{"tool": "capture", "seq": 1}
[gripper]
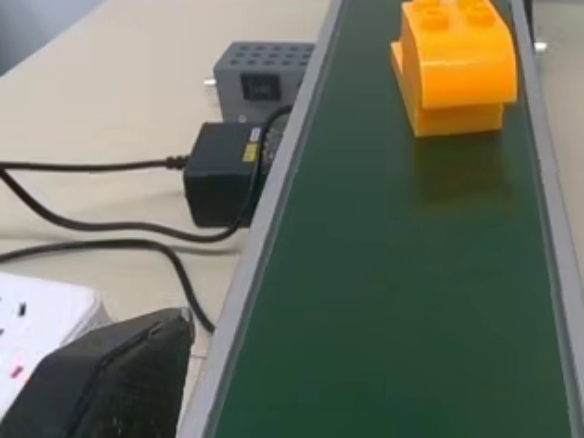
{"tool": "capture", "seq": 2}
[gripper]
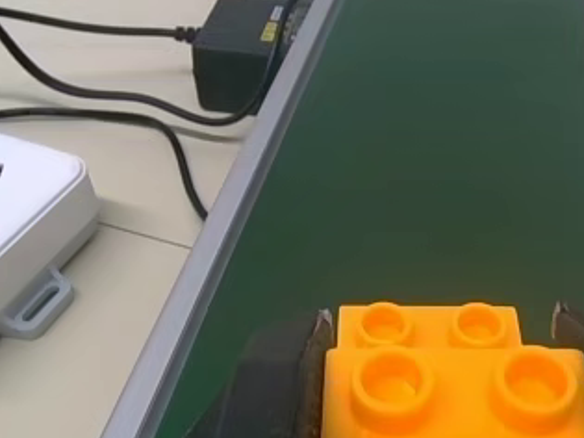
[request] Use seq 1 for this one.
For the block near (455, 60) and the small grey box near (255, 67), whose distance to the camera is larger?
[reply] the small grey box
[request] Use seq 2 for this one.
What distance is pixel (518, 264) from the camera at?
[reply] approximately 0.163 m
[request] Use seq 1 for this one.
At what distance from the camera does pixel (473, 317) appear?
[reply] approximately 0.196 m
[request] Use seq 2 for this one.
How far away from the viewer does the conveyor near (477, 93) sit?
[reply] approximately 0.219 m
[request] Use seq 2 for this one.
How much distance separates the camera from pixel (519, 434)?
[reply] approximately 0.080 m
